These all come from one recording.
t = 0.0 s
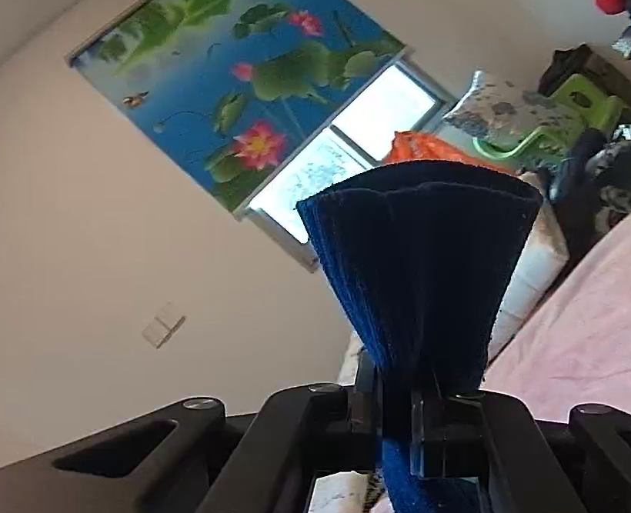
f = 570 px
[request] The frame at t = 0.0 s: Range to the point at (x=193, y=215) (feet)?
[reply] 7.8 ft
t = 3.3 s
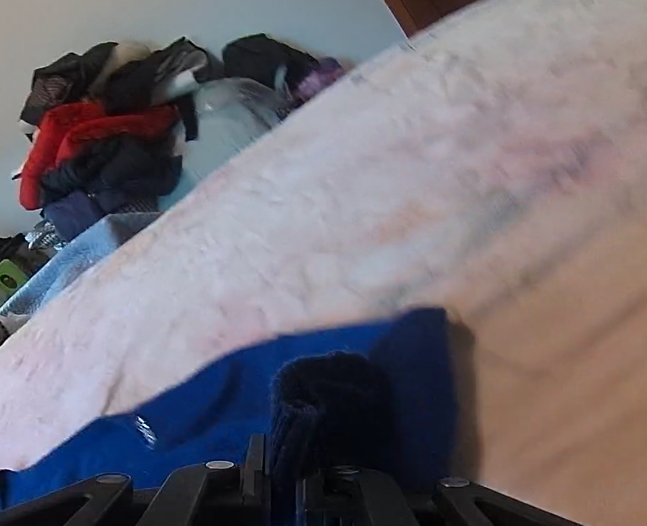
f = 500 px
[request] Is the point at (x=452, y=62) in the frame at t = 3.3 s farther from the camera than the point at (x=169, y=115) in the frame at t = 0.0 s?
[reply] no
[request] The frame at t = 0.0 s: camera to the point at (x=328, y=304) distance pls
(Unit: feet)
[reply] 7.8 ft
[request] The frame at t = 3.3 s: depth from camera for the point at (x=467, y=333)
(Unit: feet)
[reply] 0.6 ft
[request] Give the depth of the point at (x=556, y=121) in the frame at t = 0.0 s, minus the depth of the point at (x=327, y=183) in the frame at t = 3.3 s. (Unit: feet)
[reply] 6.2 ft
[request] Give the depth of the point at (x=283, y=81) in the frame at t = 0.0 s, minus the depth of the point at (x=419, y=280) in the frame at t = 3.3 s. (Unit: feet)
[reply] 7.7 ft
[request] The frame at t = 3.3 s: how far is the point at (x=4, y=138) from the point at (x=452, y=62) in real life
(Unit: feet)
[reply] 8.7 ft
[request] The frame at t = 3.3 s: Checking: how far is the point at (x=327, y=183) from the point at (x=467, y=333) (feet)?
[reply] 0.7 ft
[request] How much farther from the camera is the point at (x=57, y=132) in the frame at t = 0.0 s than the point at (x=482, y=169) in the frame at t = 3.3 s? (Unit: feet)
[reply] 6.9 ft
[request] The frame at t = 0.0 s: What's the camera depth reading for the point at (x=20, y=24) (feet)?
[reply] 7.5 ft
